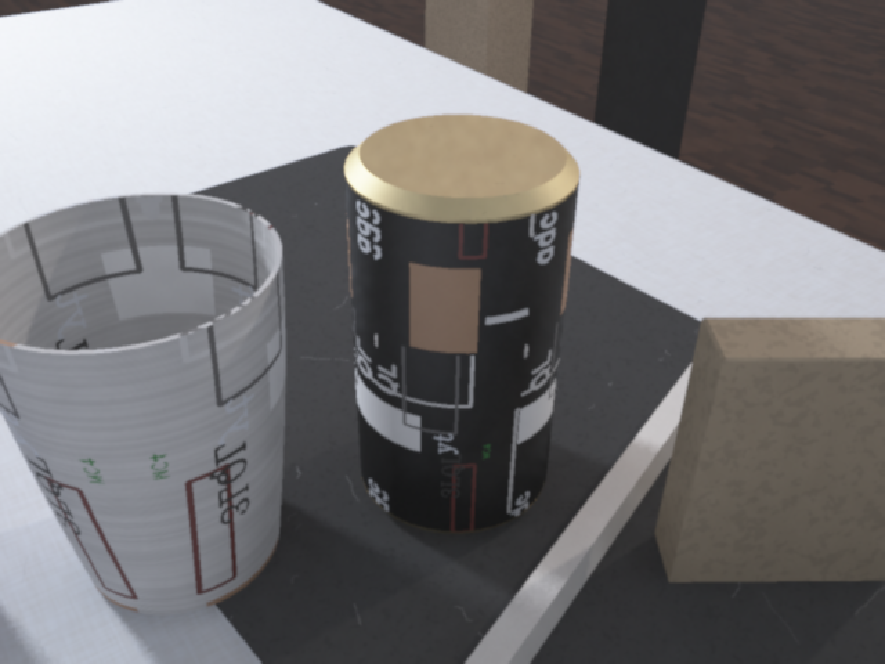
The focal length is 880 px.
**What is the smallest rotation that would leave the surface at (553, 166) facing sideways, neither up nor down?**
89 deg

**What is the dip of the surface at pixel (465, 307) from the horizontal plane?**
90 deg

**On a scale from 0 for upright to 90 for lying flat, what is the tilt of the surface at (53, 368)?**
3 deg

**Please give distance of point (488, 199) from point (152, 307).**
4.8 inches

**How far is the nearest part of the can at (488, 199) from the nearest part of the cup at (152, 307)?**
0.8 inches

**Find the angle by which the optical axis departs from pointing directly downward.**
55 deg

